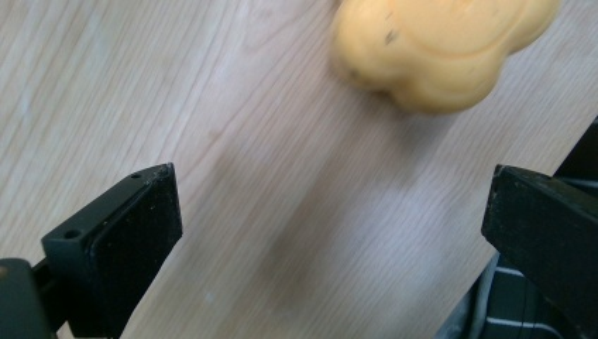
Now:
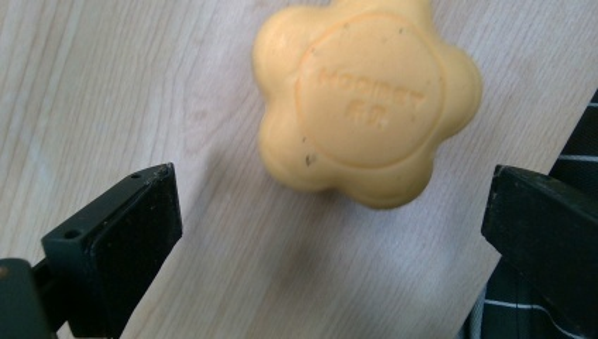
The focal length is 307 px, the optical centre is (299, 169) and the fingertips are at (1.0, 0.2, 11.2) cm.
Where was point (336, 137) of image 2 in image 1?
[421, 17]
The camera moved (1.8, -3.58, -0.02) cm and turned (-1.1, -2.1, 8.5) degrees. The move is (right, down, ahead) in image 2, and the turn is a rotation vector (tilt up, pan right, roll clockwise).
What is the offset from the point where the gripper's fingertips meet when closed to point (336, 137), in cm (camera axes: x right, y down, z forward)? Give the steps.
In image 1: (421, 17)
Lens distortion: small
Without the rotation = (421, 17) rotated by (1.1, 2.1, -8.5) degrees = (411, -10)
Disparity in y = -10 - 137 = -147 px
Pixels from centre = -10 - 169 = -179 px
Depth = (focal length × move down - pixels from centre × move ahead) / disparity = (307 × (-3.58) - (-179) × (-0.02)) / (-147) = (-1099.06 - 3.58) / (-147) = -1102.64 / (-147) = 7.5 cm
Right of the camera = (x - centre x) × depth / focal length = (336 - 299) × 7.5 / 307 = 0.9 cm
Down from the camera = (y - centre y) × depth / focal length = (137 - 169) × 7.5 / 307 = -0.8 cm
Offset = (right, down, depth) - fingertips = (0.9, -0.8, 7.5) - (1.0, 0.2, 11.2) = (-0.1, -1.0, -3.7) cm
Is that point where the fingertips would close? no
